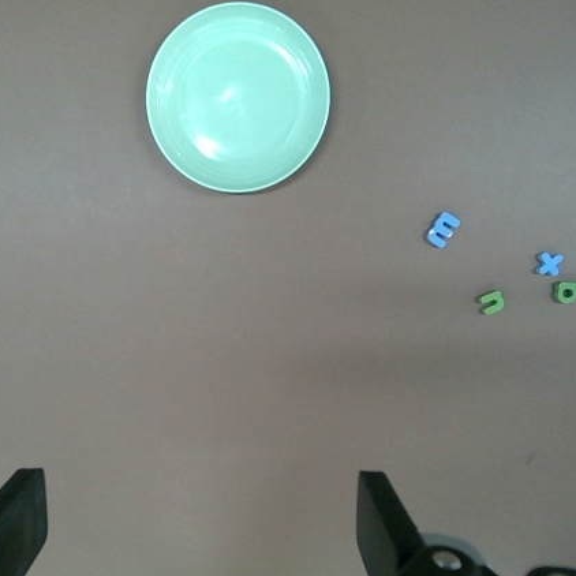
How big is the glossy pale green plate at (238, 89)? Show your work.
True size ≈ 19.8 cm
Edge pixels: (238, 3), (238, 191)
Apparent size = 191 − 3 = 188 px
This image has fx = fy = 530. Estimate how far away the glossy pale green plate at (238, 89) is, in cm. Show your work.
Depth = focal length × true size ÷ apparent size = 530 × 19.8 ÷ 188 = 55.8 cm
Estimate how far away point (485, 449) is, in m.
0.644
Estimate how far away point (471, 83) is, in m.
0.584
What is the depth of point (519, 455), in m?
0.643
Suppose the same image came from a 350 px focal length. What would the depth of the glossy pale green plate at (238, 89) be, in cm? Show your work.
Depth = focal length × true size ÷ apparent size = 350 × 19.8 ÷ 188 = 36.9 cm
